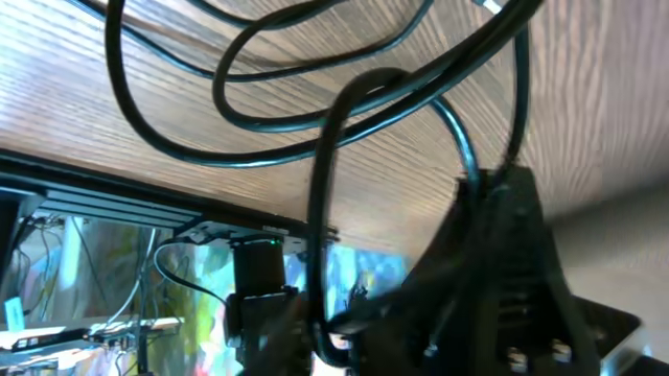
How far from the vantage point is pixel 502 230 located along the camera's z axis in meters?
0.11

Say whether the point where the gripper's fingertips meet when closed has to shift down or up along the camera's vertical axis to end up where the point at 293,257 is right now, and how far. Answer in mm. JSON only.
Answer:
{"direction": "down", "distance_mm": 65}

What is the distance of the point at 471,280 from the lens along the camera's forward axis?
10.5cm

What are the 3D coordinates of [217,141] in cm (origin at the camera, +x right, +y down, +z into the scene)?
(-9.5, -3.8, 27.4)

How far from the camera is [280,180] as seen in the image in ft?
1.16

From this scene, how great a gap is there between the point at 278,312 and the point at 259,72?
0.859 feet

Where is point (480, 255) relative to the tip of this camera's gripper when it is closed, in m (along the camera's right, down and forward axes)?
(0.047, -0.013, 0.012)

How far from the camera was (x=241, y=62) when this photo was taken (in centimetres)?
20.5

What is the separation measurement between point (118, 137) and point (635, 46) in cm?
39.1

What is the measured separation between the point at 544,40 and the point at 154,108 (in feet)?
0.88

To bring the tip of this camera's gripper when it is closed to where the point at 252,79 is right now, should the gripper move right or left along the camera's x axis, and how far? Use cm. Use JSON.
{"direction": "left", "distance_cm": 5.2}

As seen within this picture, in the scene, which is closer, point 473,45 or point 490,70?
point 473,45

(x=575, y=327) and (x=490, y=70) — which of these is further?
(x=490, y=70)

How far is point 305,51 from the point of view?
0.675ft

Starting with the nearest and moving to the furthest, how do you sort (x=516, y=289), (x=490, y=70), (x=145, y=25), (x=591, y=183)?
(x=516, y=289) → (x=145, y=25) → (x=490, y=70) → (x=591, y=183)

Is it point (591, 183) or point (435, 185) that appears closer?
point (435, 185)

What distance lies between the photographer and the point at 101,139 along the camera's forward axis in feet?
0.81

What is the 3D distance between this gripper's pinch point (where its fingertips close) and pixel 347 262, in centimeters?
94.8

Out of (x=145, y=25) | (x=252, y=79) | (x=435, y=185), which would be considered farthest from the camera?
(x=435, y=185)

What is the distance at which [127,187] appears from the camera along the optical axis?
300 millimetres

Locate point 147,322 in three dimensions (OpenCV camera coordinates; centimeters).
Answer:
(-73.3, 52.1, 131.5)

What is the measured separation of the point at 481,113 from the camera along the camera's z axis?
0.30m

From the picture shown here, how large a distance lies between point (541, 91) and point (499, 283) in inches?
9.63

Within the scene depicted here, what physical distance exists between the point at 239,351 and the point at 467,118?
1.109 ft

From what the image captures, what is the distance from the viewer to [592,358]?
113 millimetres

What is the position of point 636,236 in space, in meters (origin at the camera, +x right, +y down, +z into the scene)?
(0.572, 0.091, 0.640)

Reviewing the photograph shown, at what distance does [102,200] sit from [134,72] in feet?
0.48
